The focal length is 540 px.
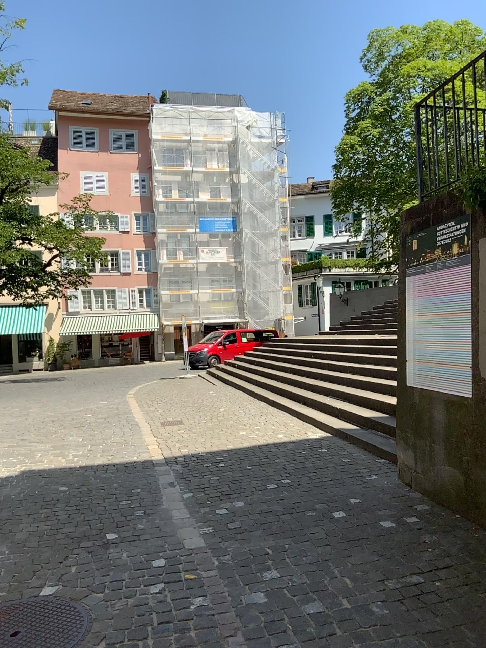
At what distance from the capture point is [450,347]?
158 inches

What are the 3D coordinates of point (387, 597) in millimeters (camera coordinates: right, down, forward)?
(739, 1420, 2787)

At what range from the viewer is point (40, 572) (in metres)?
3.30

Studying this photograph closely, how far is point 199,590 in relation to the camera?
2.99 metres

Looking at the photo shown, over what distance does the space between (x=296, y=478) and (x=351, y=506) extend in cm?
89

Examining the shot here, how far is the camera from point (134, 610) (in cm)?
280

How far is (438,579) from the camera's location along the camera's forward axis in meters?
2.93

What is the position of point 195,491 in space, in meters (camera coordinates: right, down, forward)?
(-0.43, 1.50, 4.78)

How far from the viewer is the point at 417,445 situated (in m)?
4.47

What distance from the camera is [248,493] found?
4625mm

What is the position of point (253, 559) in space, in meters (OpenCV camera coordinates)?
(0.06, 1.47, 3.34)

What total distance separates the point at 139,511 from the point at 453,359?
2706 mm

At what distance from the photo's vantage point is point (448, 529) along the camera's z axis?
11.8ft

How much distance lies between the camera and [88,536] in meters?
3.85
